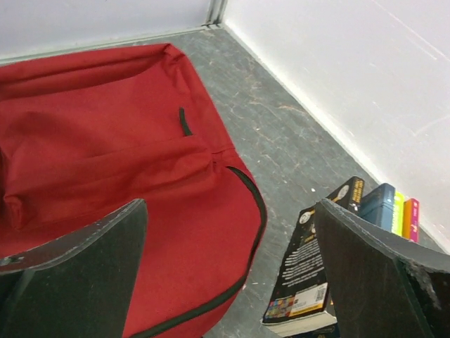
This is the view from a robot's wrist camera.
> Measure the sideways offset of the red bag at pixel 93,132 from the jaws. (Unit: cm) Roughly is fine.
17 cm left.
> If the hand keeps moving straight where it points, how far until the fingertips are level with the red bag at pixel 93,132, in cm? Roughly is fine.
About 19 cm.
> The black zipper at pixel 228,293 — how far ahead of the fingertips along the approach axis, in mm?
About 9 mm.
